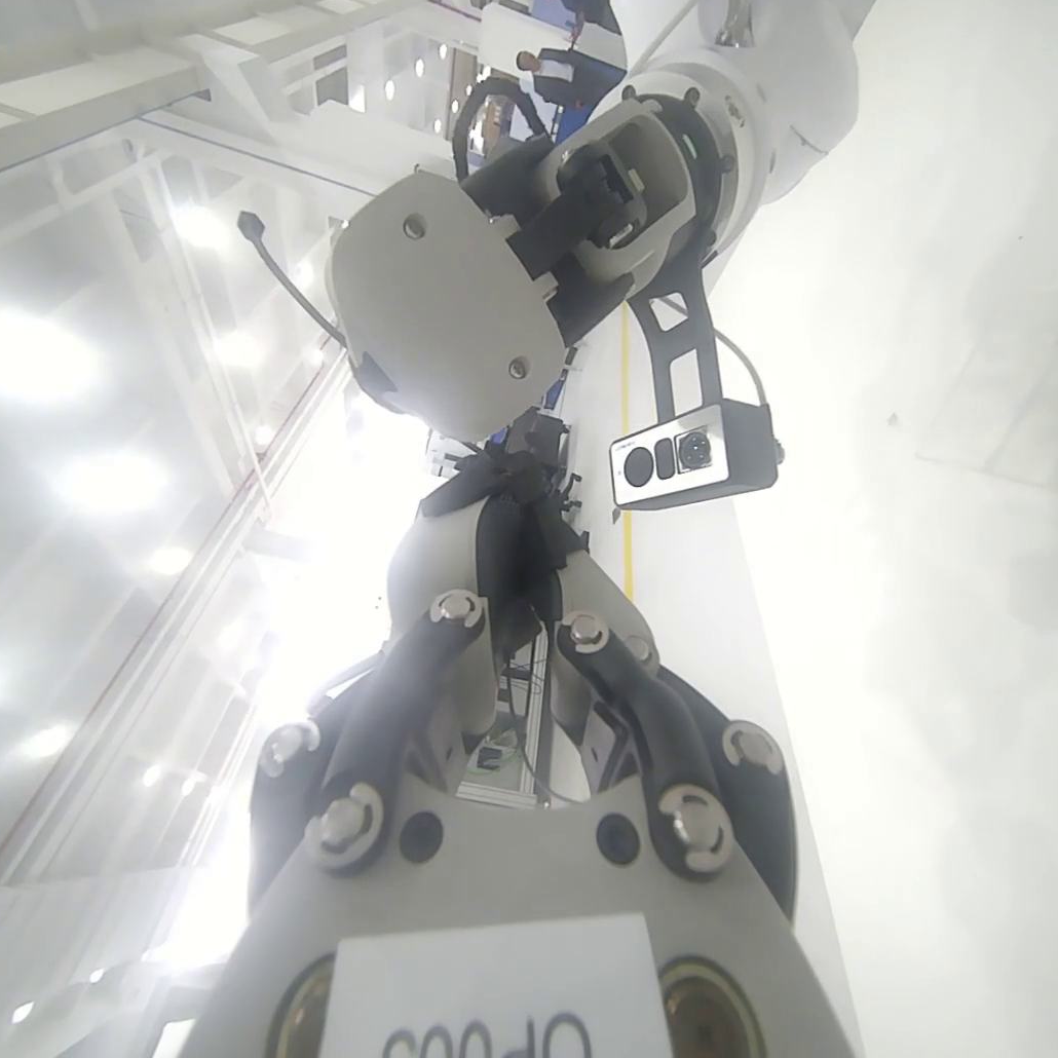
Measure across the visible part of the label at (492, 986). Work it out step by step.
Real size ≈ 3.4 cm
Endpoints: (332, 986), (657, 986)
Size in pixels = 657 - 332 = 325 px
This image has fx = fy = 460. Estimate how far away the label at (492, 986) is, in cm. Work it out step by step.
Depth = focal length × real size / size in pixels = 460 × 3.4 / 325 = 4.8 cm
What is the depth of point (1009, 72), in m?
0.33
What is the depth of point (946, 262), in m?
0.34
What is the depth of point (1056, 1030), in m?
0.20
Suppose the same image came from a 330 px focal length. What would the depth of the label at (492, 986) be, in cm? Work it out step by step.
Depth = focal length × real size / size in pixels = 330 × 3.4 / 325 = 3.5 cm
